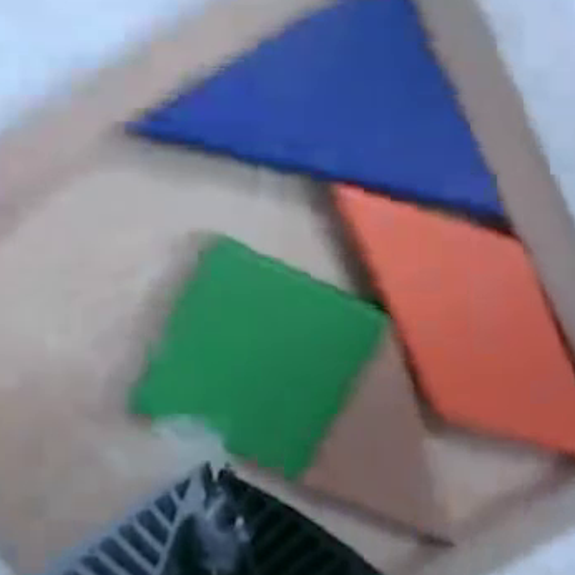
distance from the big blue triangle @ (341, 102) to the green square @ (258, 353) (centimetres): 4.5
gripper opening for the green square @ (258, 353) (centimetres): 3.6
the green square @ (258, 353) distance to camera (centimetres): 13.5
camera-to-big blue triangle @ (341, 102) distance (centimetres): 12.2
